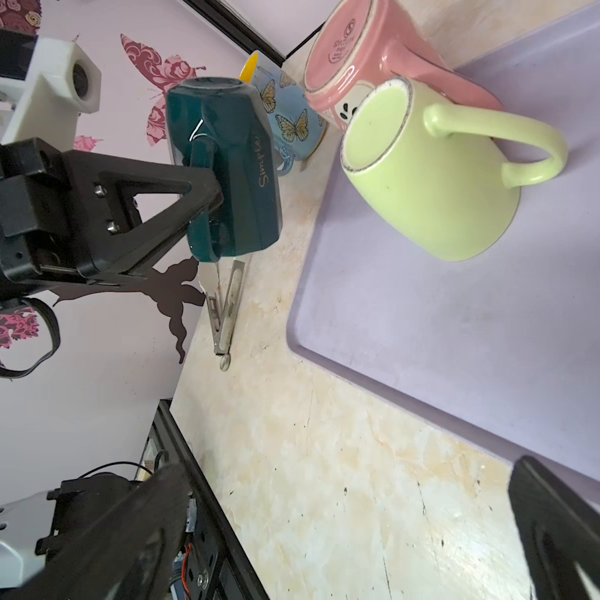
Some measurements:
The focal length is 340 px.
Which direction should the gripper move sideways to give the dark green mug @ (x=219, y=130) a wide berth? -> right
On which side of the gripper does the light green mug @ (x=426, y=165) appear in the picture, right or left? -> right
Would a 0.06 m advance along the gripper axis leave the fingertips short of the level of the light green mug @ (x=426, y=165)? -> Yes.
